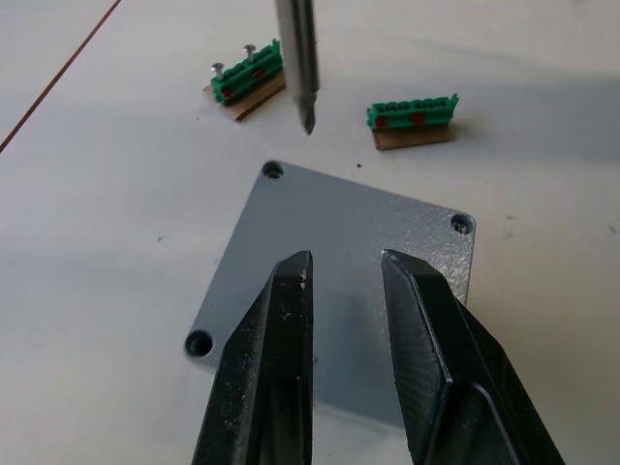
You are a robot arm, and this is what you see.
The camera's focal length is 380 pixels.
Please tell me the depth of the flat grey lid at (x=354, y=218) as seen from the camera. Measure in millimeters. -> ~126 mm
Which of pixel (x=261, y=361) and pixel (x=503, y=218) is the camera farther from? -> pixel (x=503, y=218)
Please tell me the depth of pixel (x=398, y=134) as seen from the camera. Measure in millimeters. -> ~211 mm
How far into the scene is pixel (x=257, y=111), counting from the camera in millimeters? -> ~218 mm
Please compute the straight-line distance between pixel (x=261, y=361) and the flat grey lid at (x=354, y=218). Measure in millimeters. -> ~74 mm
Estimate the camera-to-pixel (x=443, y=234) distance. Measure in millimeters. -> ~124 mm
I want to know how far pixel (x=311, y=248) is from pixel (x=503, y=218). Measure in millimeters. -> ~124 mm
